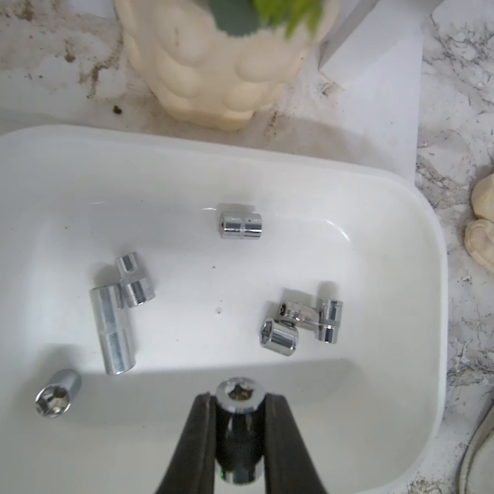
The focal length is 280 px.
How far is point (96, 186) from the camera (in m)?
0.16
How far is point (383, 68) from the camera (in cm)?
21.1
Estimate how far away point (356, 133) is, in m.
0.20
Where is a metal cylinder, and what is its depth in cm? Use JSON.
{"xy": [110, 314], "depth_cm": 16.1}
